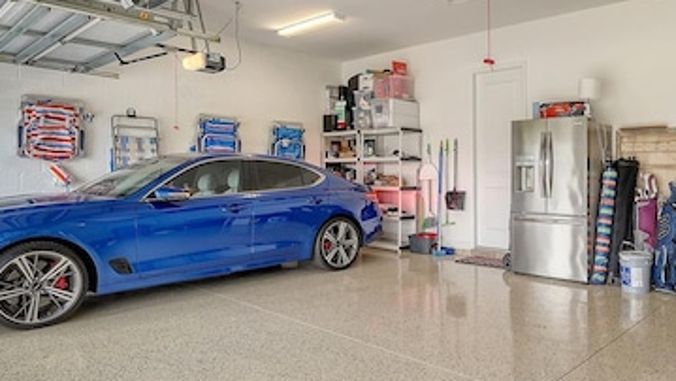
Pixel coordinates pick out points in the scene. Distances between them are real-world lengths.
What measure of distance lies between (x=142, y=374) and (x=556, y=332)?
8.30ft

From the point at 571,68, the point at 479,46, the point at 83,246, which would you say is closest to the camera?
the point at 83,246

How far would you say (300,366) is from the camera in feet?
9.52

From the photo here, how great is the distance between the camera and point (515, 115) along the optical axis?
5826mm

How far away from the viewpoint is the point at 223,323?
3.84 m

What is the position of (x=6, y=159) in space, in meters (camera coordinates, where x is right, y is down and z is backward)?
(-3.24, -0.31, -5.83)

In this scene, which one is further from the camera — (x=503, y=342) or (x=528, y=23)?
(x=528, y=23)

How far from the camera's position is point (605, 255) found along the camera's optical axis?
4458mm

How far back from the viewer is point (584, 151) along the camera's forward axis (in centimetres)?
454

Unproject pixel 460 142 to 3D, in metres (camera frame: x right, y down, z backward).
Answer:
(1.68, -0.65, -6.47)

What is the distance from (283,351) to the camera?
3.17 meters

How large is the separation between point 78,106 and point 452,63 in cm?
441

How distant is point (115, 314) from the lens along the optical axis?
4.27m

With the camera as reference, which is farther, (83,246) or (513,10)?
(513,10)

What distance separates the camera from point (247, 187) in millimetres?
4999

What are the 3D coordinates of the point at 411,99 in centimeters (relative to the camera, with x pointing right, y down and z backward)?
(110, -131, -702)

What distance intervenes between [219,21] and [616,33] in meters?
4.46

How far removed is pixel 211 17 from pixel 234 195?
92.3 inches

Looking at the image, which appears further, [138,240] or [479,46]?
[479,46]

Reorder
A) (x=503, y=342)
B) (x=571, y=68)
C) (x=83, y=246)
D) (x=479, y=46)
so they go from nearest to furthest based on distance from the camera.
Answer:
(x=503, y=342) < (x=83, y=246) < (x=571, y=68) < (x=479, y=46)

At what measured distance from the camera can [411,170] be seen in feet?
23.8

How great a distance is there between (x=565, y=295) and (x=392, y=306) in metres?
1.59

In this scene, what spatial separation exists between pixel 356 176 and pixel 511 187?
8.93ft
